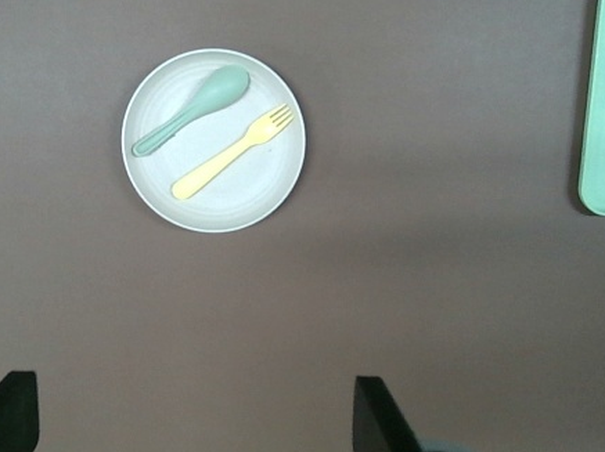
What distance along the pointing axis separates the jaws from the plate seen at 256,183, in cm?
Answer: 44.6
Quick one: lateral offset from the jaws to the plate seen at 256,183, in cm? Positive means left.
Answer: -3.8
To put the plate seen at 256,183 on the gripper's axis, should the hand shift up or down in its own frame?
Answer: up
